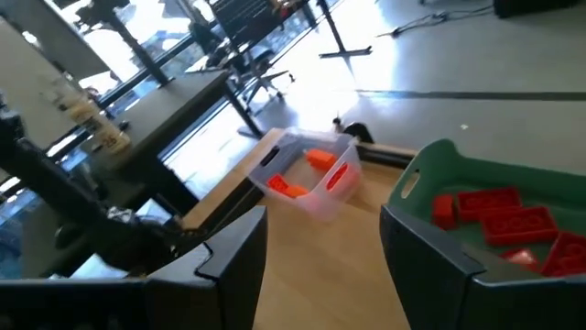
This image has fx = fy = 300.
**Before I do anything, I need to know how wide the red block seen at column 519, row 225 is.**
38 mm

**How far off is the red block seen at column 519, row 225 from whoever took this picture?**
326 mm

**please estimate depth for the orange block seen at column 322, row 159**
571 mm

